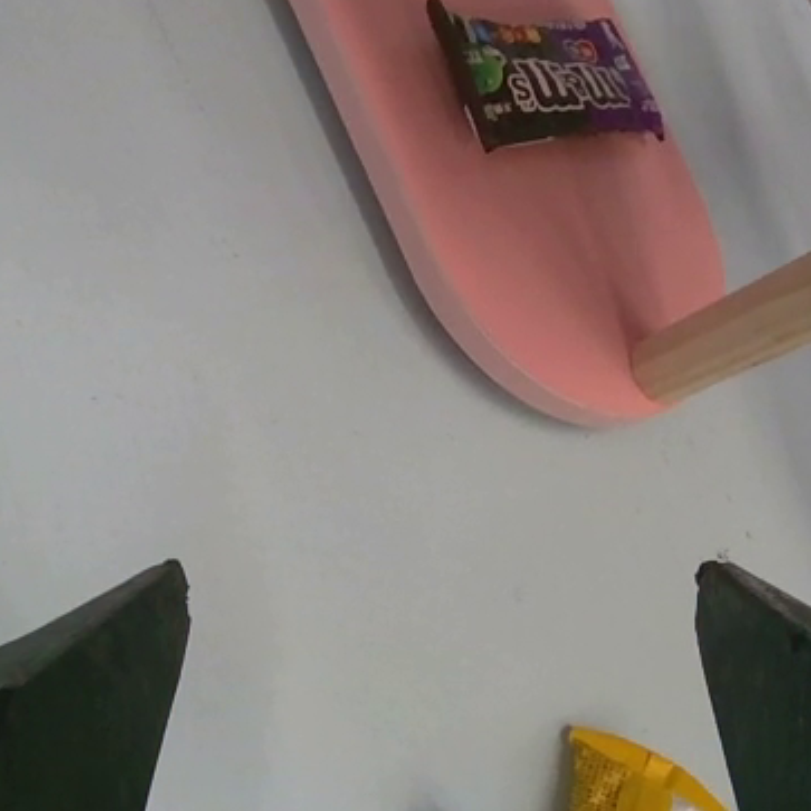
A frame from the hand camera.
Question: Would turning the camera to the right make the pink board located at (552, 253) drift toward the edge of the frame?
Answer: no

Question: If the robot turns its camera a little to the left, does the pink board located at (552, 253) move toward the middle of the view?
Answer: no

